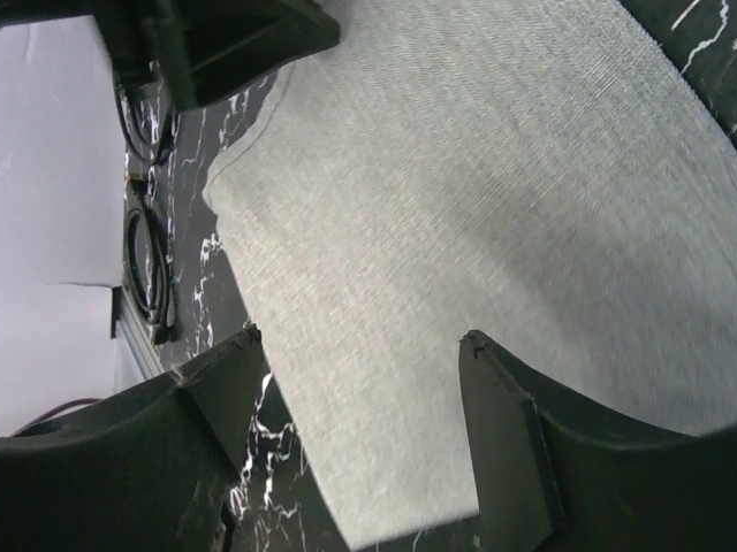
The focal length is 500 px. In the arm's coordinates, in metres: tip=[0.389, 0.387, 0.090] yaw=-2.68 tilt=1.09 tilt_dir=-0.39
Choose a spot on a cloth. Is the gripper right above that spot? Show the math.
Cloth: pixel (480, 178)
Going straight down, the gripper lands at: (500, 310)
Error right in the image ≈ -0.009 m
Error up in the image ≈ 0.051 m
Image right, in the arm's axes = (cos(yaw), sin(yaw)) = (cos(-2.68), sin(-2.68)) = (-0.895, -0.445)
Image up, in the arm's axes = (-sin(yaw), cos(yaw)) = (0.445, -0.895)
Move = error right · image right + error up · image up = -0.009 · (-0.895, -0.445) + 0.051 · (0.445, -0.895) = (0.031, -0.042) m
Target = tip + move = (0.389, 0.387) + (0.031, -0.042) = (0.420, 0.345) m
Distance to move = √(0.031² + (-0.042)²) = 0.052 m
Lined up (within 0.02 m)? 0.052 ≥ 0.02, so no
